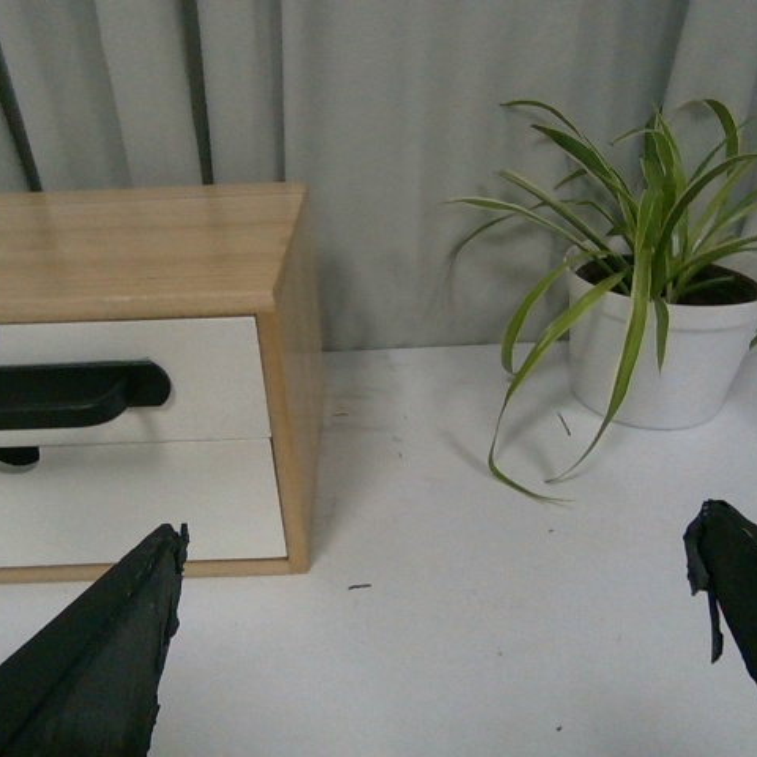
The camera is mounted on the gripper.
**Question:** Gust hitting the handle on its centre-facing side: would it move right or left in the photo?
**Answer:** left

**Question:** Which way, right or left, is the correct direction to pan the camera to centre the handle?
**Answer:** left

